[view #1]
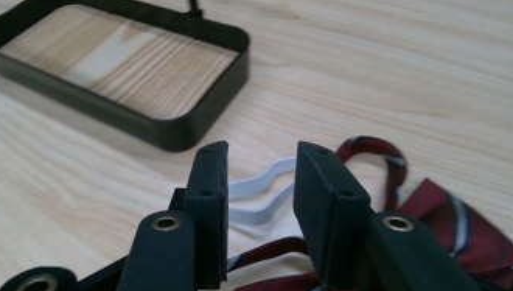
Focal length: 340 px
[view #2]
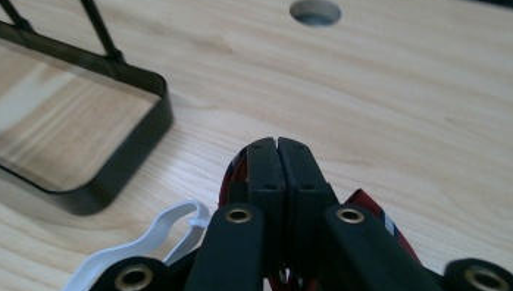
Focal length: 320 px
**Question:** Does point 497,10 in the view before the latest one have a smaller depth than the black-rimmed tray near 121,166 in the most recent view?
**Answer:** No.

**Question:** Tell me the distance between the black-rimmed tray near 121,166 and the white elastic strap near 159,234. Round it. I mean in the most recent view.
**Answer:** Around 0.04 m.

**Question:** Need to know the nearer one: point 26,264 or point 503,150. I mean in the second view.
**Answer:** Point 26,264.

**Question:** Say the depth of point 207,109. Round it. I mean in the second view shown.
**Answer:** Around 0.23 m.

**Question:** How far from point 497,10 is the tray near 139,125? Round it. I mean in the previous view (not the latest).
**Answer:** Around 0.31 m.

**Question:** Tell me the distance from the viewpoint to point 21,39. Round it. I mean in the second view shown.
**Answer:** Around 0.25 m.

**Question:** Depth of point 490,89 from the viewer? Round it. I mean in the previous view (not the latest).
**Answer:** Around 0.24 m.

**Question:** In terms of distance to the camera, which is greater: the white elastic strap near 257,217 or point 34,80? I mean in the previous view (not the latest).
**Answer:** Point 34,80.

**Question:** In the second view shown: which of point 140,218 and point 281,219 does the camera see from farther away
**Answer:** Point 140,218.

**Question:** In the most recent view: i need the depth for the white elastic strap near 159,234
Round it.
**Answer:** Around 0.18 m.

